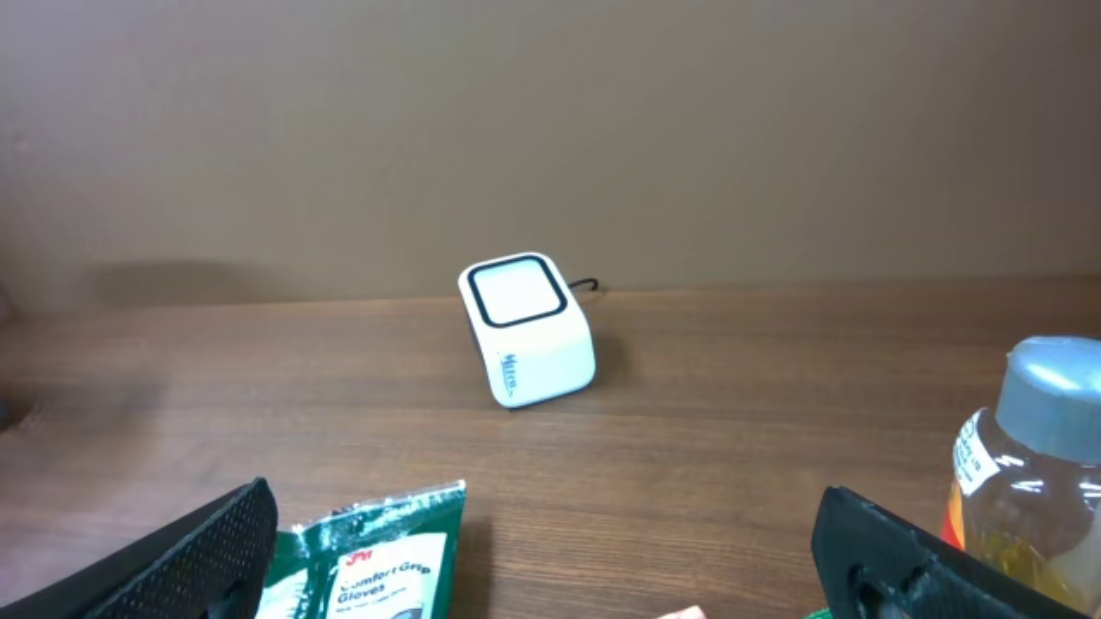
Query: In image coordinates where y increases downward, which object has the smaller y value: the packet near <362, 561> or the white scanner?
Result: The white scanner
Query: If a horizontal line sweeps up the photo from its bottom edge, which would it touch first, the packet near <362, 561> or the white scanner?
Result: The packet
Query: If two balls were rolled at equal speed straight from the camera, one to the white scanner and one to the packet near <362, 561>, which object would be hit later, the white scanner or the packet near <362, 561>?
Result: The white scanner
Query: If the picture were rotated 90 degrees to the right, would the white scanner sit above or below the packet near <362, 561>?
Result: Below
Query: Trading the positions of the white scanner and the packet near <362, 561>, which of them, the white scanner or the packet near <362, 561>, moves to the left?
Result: The white scanner
